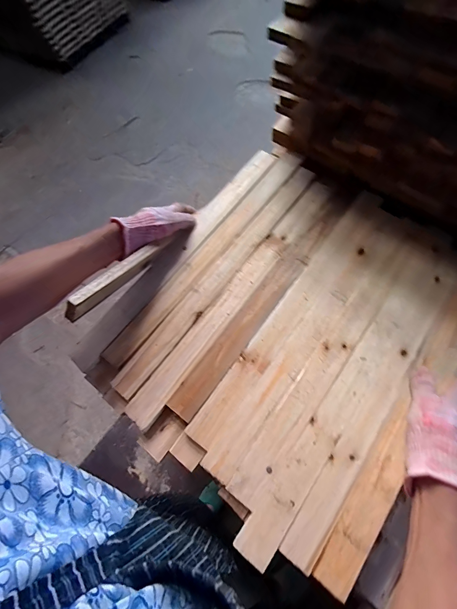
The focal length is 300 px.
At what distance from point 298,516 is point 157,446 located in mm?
195

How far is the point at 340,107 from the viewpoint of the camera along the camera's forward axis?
45.0 centimetres

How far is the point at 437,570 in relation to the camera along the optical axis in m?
0.273

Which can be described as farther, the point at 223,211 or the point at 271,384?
the point at 223,211

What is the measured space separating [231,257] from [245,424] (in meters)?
0.255

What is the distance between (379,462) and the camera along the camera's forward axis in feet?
1.227

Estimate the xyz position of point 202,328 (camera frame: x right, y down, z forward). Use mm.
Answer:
(-39, 36, 454)

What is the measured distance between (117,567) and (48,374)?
206.4 cm

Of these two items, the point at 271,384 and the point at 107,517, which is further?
the point at 271,384

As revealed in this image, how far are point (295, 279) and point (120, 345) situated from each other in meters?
0.285

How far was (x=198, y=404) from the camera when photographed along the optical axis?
0.411 meters

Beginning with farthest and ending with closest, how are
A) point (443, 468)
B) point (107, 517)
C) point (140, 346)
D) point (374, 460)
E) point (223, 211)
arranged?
point (223, 211), point (140, 346), point (374, 460), point (443, 468), point (107, 517)

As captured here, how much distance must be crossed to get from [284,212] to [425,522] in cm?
45.0

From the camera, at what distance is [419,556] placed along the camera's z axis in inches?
11.55

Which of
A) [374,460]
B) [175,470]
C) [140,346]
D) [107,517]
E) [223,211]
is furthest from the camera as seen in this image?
[175,470]

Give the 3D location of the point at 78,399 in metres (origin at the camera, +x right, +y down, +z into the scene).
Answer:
(-0.961, 0.612, 1.947)

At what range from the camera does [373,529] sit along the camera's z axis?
346mm

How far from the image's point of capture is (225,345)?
442 millimetres

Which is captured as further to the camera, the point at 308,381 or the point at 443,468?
the point at 308,381

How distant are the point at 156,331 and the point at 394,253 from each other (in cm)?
39.2

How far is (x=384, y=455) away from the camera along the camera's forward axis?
37.6 centimetres

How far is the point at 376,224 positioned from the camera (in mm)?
503

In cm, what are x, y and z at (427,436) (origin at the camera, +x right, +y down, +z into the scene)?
(22.7, 15.0, 34.6)
